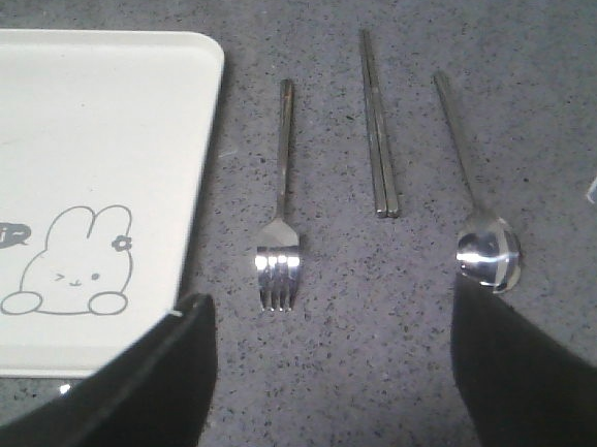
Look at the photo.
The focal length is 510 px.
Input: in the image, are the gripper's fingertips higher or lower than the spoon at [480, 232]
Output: Lower.
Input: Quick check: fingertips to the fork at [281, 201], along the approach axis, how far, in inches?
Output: 7.7 inches.
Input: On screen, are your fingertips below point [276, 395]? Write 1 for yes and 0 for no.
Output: 0.
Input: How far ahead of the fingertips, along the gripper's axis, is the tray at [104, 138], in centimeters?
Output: 24.0 centimeters.
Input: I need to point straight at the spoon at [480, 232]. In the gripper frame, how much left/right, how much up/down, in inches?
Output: 3.4 inches to the right and 2.4 inches down.
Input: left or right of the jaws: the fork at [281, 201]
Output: Left.
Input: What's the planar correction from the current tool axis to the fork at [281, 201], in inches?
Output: 1.3 inches to the left and 1.9 inches down.
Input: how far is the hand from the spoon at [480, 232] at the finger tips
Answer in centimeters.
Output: 20.9 centimeters.
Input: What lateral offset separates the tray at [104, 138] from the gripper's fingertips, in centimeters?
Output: 15.7 centimeters to the left.
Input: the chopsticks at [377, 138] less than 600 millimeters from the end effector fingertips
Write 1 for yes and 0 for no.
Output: 1
